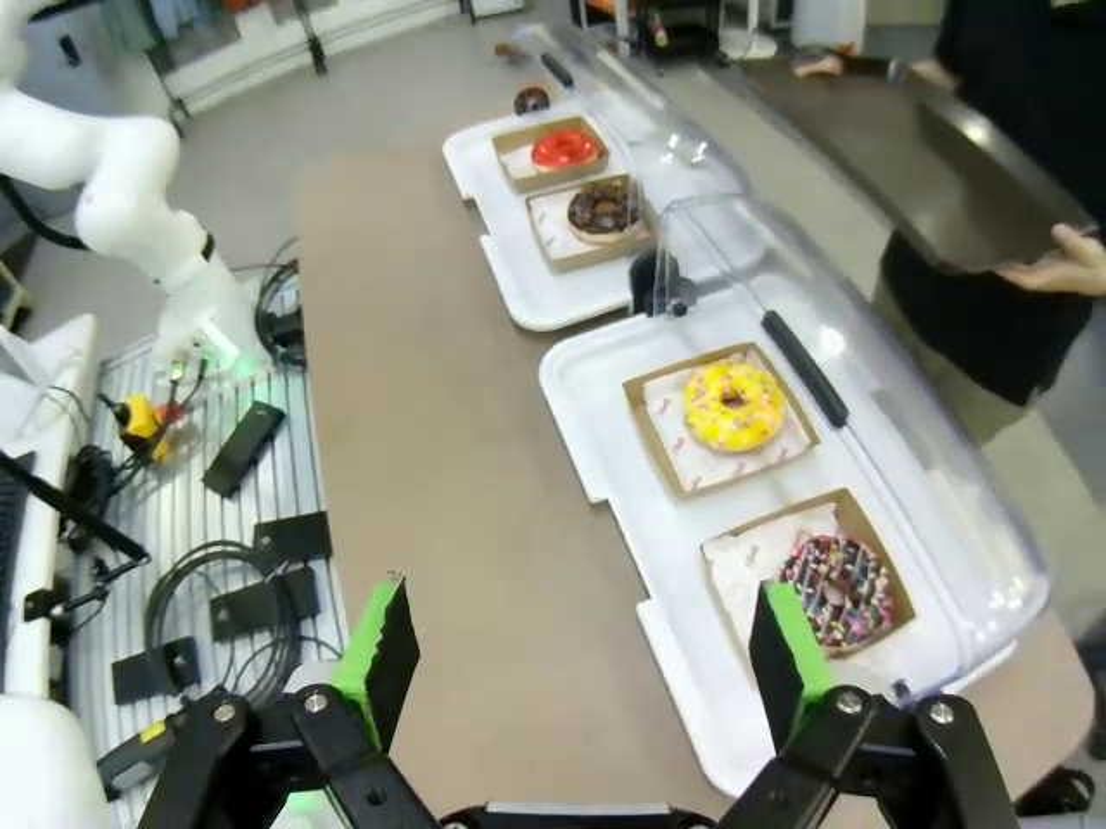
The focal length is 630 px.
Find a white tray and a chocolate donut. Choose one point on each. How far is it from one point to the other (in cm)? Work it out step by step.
White tray: pixel (584, 370), depth ≈ 62.7 cm
Chocolate donut: pixel (605, 211), depth ≈ 73.5 cm
Difference in the image plane ≈ 21.0 cm
Depth difference = 73.5 - 62.7 = 10.8 cm
Straight-line distance = √(difference in the image plane² + depth difference²) = √(21.0² + 10.8²) = 23.6 cm
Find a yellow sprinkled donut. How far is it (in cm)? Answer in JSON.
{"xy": [735, 405], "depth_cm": 57.5}
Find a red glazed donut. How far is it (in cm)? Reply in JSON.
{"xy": [565, 147], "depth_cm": 81.2}
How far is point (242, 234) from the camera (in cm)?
246.3
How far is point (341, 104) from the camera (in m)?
3.05
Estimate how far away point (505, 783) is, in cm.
43.4
